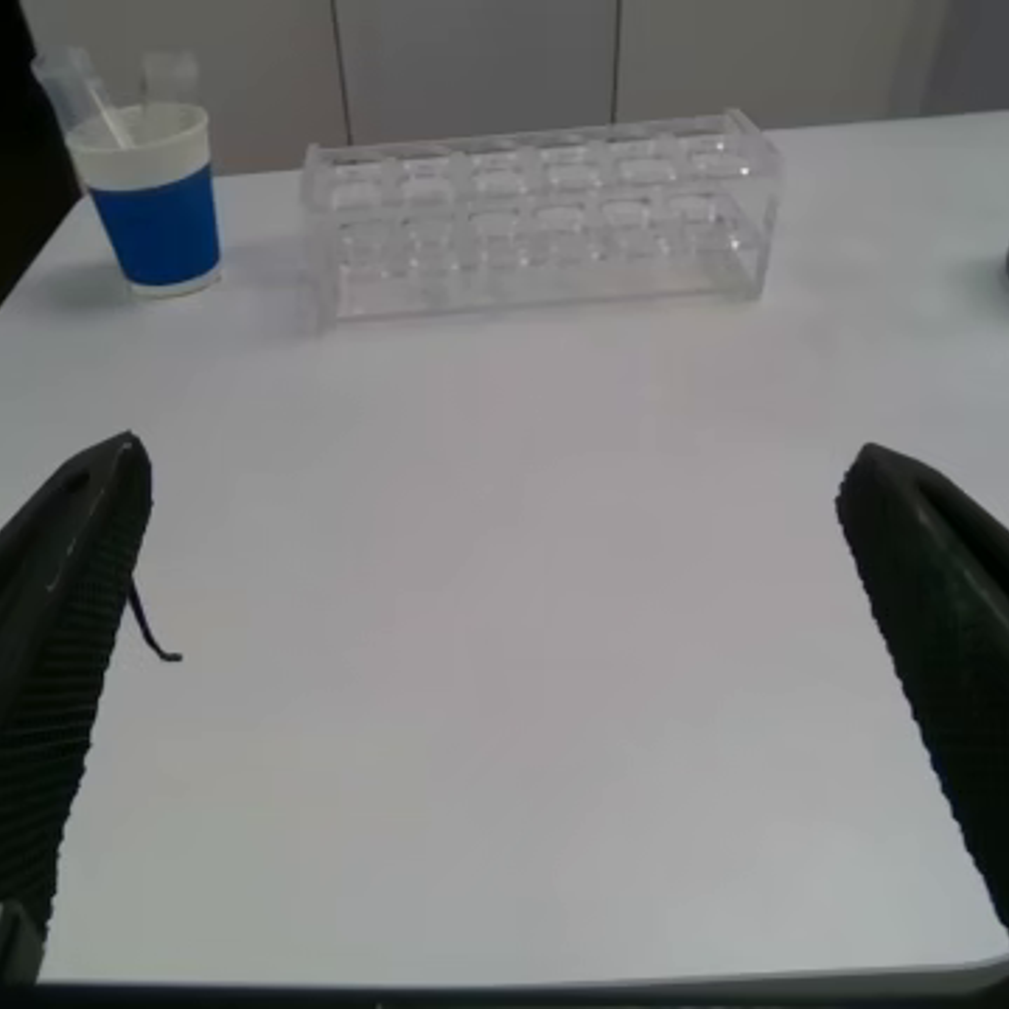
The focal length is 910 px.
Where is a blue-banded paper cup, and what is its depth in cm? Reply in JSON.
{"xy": [149, 180], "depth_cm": 48.7}
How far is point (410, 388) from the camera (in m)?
0.443
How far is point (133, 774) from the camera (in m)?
0.290
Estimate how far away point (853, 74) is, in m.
1.097
